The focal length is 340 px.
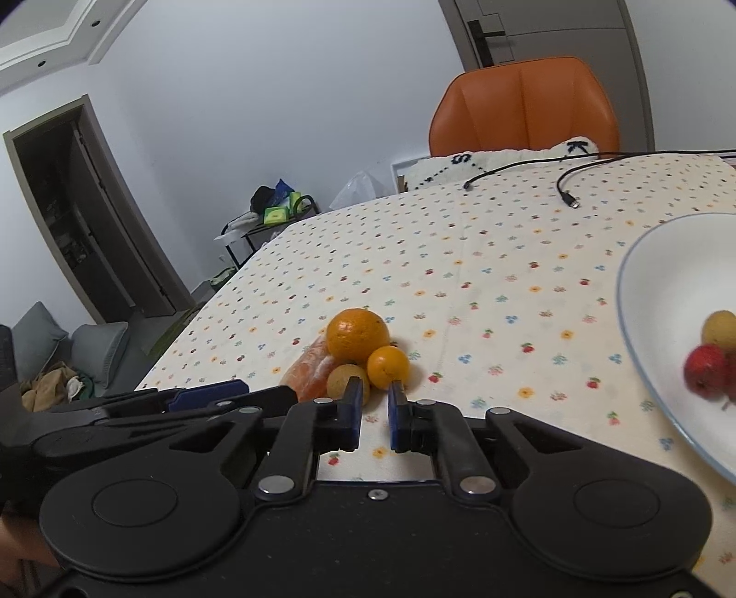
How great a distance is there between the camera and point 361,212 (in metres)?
0.484

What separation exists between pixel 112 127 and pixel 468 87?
2.695m

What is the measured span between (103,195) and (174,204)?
2.348ft

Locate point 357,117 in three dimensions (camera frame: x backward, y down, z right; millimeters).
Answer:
(-1530, -932, -108)

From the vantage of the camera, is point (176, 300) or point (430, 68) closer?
point (430, 68)

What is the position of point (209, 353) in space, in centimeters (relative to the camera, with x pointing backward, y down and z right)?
(-30.7, 4.8, -16.6)

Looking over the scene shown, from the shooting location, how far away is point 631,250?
0.154 meters

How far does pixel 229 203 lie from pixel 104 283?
6.686 feet

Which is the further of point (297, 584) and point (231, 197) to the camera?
point (231, 197)

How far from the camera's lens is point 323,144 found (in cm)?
166.5

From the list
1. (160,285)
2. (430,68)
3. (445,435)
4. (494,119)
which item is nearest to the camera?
(445,435)

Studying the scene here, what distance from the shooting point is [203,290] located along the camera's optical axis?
256.4cm

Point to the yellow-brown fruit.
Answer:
[345, 378]

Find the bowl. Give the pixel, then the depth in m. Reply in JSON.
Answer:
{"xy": [628, 285], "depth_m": 0.139}

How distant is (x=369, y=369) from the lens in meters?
0.189

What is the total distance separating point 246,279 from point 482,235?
29.9 cm

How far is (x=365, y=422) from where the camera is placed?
7.16 inches

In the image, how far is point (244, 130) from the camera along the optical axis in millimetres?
1704

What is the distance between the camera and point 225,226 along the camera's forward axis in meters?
2.000
